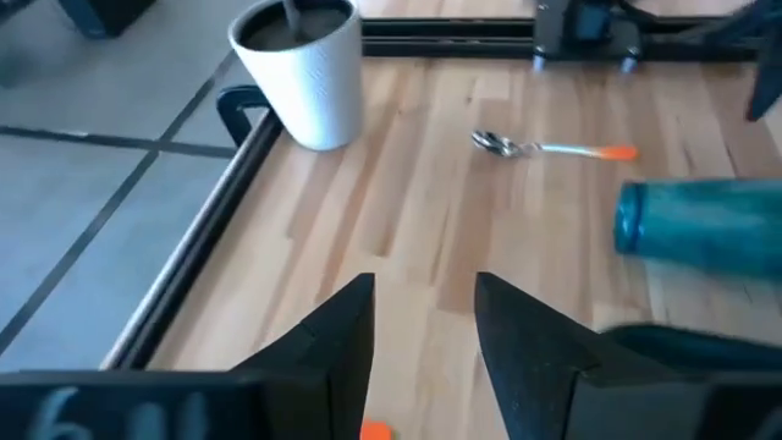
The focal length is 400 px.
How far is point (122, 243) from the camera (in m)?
1.64
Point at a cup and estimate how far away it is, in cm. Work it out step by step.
Location: (306, 71)
Endpoints: (251, 76), (360, 74)
Apparent size = √((360 − 251)² + (76 − 74)²) = 109 px
Physical size ≈ 11.2 cm
Distance from the camera = focal length × physical size / apparent size = 400 × 11.2 / 109 = 41.1 cm
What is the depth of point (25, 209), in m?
1.85
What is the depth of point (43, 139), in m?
2.18
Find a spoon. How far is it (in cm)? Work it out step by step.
Location: (486, 139)
Endpoints: (475, 142), (634, 158)
Apparent size = √((634 − 475)² + (158 − 142)²) = 160 px
Physical size ≈ 16.6 cm
Distance from the camera = focal length × physical size / apparent size = 400 × 16.6 / 160 = 41.5 cm
